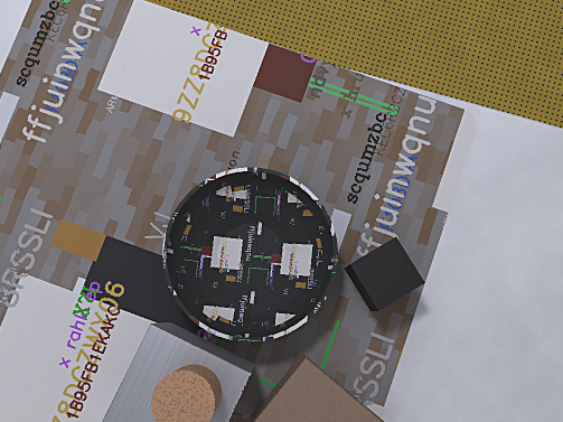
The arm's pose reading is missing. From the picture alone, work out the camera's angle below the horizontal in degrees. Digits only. 80
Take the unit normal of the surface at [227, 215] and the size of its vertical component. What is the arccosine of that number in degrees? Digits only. 30
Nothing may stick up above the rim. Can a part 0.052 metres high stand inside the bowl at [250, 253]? no
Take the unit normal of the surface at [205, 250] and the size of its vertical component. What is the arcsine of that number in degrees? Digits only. 61
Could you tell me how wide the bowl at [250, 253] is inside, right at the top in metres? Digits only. 0.117
